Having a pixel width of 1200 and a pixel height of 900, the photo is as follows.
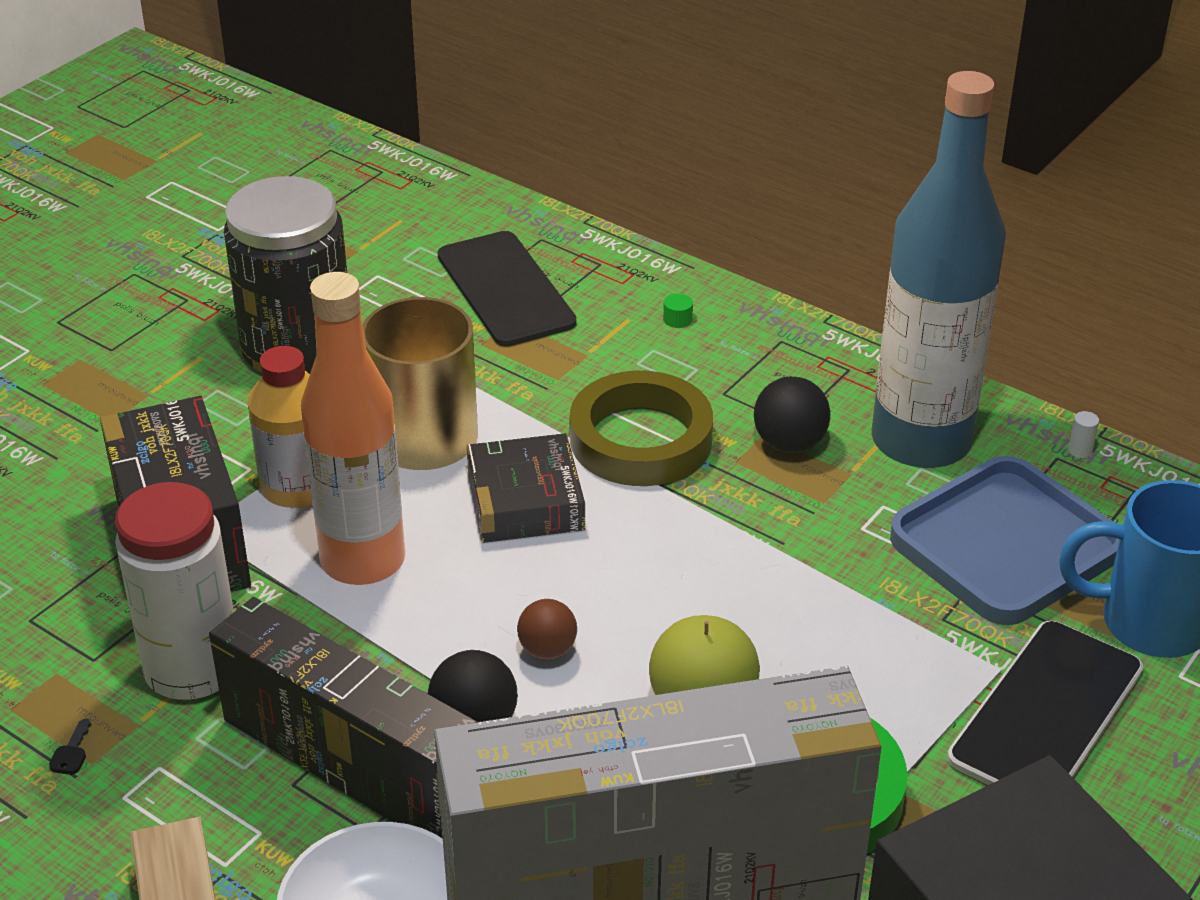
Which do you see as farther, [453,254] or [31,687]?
[453,254]

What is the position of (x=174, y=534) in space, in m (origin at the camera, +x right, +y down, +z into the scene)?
(-0.258, 0.051, 1.204)

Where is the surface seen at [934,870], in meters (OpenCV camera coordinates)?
(0.188, 0.236, 1.117)

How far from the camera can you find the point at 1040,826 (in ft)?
3.744

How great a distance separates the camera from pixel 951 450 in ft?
4.795

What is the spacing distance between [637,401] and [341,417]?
0.307 m

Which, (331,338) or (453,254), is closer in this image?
(331,338)

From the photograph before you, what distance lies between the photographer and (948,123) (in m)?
1.314

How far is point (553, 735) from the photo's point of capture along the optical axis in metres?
0.899

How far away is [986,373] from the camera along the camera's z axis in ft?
9.746

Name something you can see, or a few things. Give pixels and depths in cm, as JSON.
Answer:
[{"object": "tray", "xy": [1001, 539], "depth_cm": 140.4}, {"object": "jar", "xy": [173, 585], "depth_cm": 121.7}]

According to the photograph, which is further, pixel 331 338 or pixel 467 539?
pixel 467 539

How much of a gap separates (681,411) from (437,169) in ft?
1.354

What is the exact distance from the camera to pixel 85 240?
1.693 metres

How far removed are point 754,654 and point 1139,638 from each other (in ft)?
0.881

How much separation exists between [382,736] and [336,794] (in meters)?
0.089

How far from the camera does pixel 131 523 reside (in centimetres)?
121.2

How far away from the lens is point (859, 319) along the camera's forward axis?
307.3 cm
